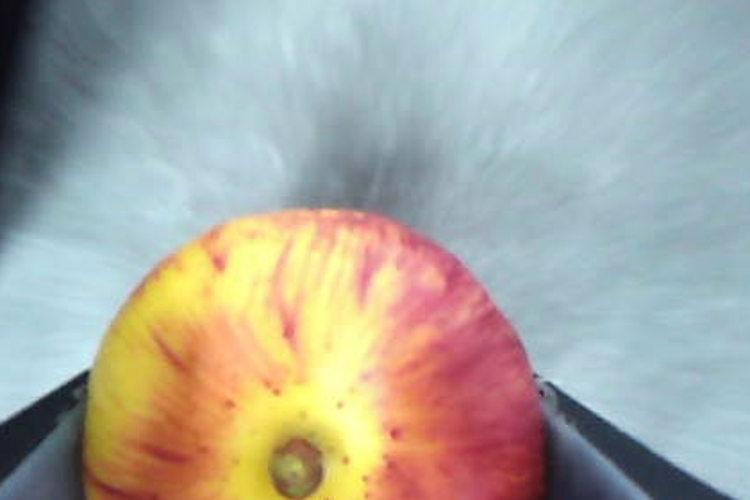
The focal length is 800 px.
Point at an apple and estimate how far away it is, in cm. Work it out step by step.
Location: (313, 425)
Edges: (86, 438), (545, 438)
Apparent span = 545 - 86 = 459 px
Physical span: about 6.2 cm
Distance from the camera = focal length * physical span / apparent span = 800 * 6.2 / 459 = 10.8 cm
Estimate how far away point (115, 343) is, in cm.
10.9
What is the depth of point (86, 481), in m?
0.109
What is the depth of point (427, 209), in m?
0.193
